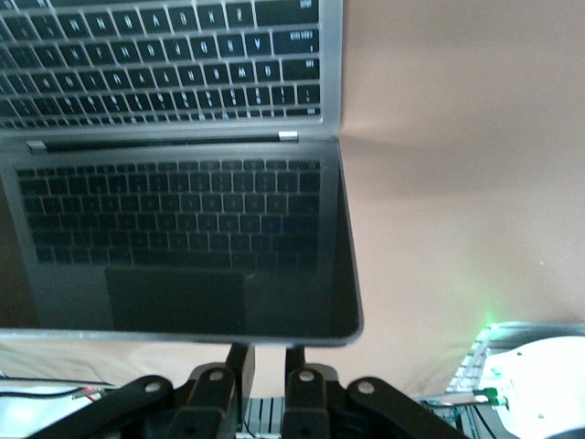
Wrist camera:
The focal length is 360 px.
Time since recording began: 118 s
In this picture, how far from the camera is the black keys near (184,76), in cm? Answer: 25.6
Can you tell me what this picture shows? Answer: An open laptop, its dark screen reflecting its own keyboard, sits on a pale surface with black gripper parts at the bottom and a white object with cables at the lower right.
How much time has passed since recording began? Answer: 118 seconds have passed since recording began.
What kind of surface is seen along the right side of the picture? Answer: A plain, pale beige surface
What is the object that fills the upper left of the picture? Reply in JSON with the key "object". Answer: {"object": "laptop"}
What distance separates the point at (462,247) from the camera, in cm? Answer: 37.8
